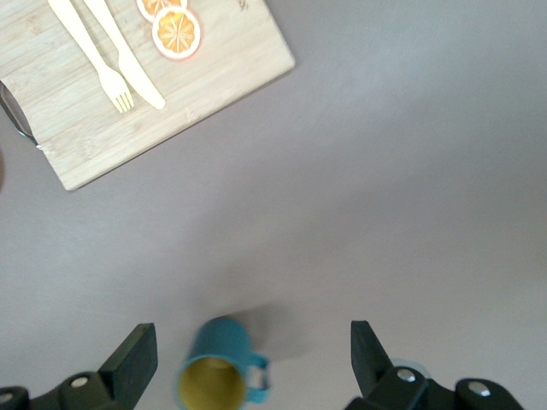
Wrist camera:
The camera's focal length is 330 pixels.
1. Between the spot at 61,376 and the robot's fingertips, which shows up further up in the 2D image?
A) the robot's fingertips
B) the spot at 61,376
A) the robot's fingertips
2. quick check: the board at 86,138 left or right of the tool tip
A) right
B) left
B) left
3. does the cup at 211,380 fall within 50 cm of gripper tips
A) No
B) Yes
B) Yes
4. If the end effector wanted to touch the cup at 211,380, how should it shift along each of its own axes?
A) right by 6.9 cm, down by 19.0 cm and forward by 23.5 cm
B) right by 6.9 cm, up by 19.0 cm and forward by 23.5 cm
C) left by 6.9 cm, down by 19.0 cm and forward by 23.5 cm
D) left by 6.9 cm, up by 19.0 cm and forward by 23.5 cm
C) left by 6.9 cm, down by 19.0 cm and forward by 23.5 cm
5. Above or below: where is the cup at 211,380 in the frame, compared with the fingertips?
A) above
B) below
B) below
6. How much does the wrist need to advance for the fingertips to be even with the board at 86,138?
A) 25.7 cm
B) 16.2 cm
A) 25.7 cm
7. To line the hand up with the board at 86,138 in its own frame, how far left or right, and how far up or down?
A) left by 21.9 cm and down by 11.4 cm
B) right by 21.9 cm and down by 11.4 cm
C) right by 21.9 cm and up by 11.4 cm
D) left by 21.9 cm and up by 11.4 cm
D) left by 21.9 cm and up by 11.4 cm
